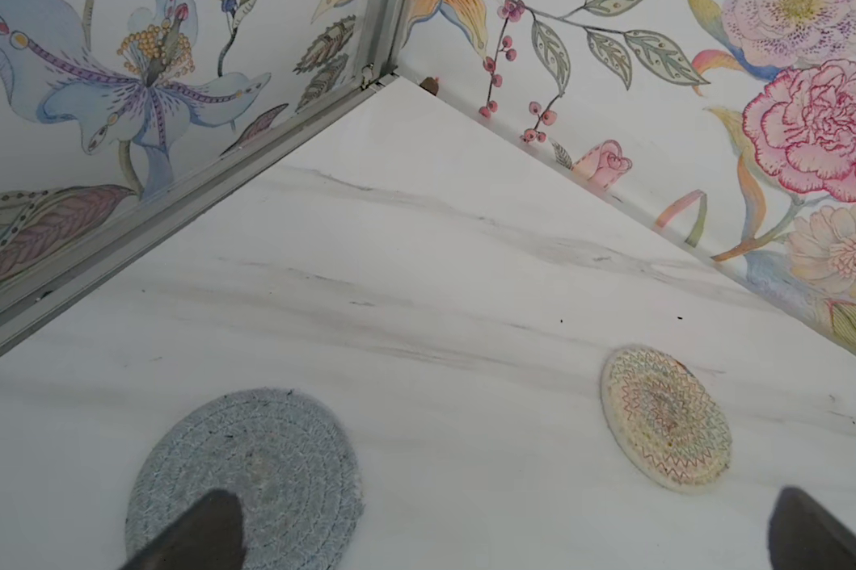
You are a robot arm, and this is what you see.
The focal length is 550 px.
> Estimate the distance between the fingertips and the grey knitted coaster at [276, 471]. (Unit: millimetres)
234 mm
